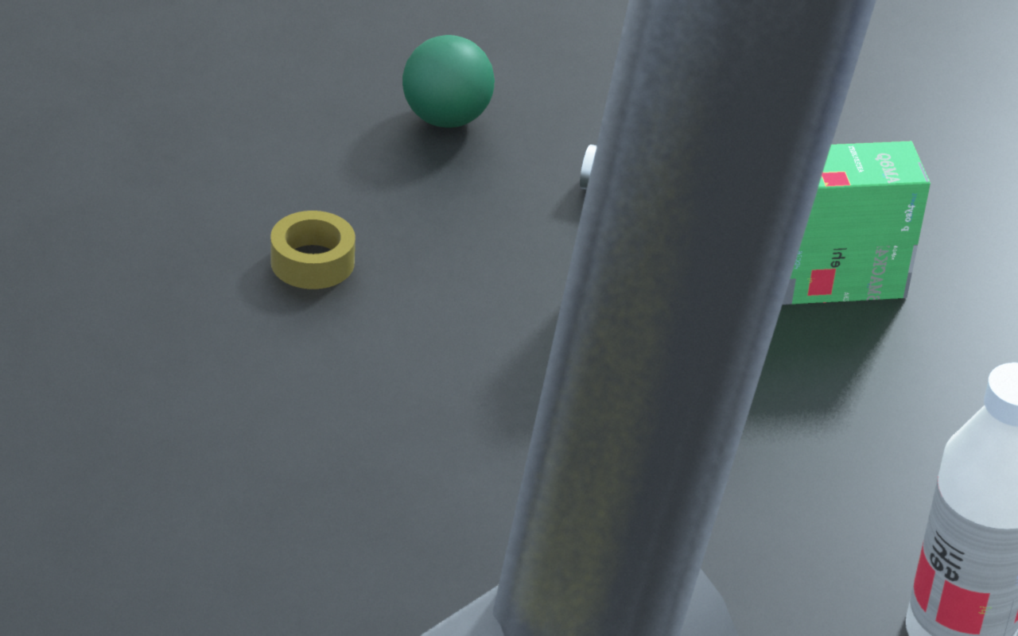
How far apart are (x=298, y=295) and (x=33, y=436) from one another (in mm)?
183

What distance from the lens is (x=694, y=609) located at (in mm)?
1110

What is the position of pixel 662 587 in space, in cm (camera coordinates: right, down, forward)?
(6.1, 10.8, 102.9)

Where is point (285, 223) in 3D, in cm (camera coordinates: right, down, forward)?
(-12.9, -5.4, 148.7)

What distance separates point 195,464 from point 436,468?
12.7 cm

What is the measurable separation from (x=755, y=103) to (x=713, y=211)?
49mm

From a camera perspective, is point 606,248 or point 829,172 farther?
point 829,172

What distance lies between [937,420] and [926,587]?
0.174 metres

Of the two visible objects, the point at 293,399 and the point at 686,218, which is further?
the point at 293,399

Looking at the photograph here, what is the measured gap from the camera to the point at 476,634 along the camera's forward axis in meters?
1.082

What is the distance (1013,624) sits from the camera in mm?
1270

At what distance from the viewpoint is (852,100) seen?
1647 millimetres

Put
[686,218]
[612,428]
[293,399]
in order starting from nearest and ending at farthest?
[686,218] → [612,428] → [293,399]

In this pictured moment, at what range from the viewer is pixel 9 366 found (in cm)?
140.9

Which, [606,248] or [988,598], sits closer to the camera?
[606,248]

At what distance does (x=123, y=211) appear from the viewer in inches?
59.77

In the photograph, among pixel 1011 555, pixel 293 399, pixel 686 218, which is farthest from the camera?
pixel 293 399

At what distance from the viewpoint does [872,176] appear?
1.443 m

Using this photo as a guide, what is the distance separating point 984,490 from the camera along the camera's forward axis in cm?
120.6

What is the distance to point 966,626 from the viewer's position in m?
1.260

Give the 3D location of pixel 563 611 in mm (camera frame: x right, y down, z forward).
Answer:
(22, 118, 1039)

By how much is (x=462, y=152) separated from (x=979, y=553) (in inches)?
19.05

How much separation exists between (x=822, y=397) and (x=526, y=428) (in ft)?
0.551
